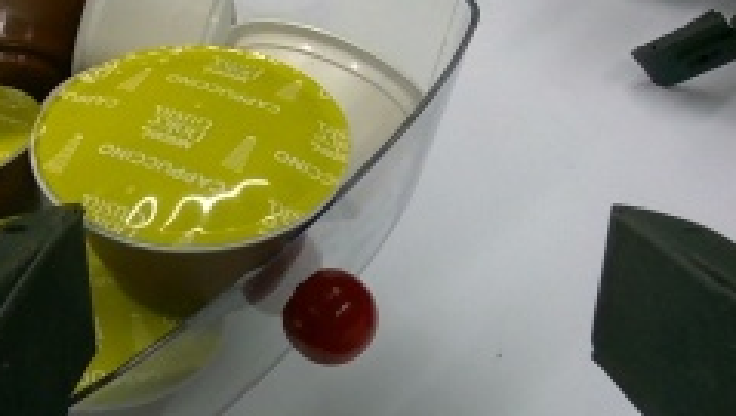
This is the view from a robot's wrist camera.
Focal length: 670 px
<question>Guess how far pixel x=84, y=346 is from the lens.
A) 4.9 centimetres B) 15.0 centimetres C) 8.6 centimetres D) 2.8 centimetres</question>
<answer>C</answer>
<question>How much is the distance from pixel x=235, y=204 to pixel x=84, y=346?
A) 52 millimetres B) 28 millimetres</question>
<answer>B</answer>
